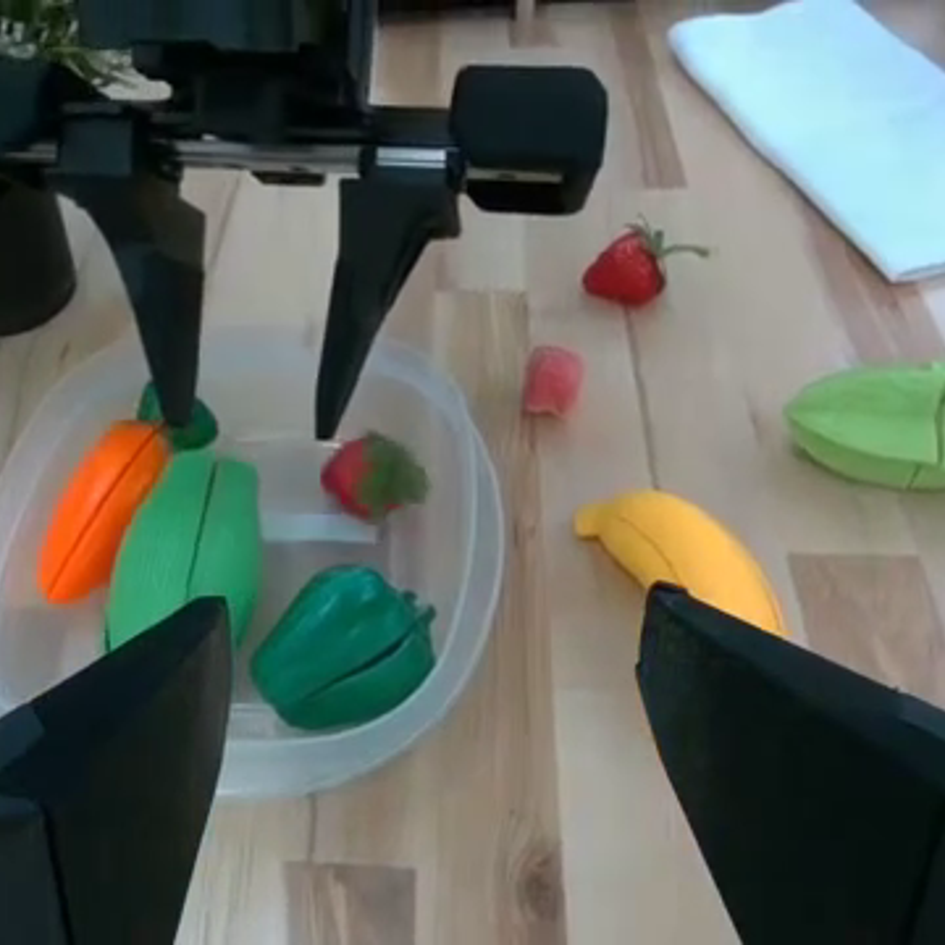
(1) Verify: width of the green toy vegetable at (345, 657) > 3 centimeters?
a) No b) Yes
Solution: b)
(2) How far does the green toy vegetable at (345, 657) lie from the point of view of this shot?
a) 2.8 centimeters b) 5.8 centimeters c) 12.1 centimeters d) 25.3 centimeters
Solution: d)
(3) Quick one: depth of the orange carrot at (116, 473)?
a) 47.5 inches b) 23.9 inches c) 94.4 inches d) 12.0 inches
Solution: d)
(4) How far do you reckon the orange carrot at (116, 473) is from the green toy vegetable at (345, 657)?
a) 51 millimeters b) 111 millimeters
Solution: b)
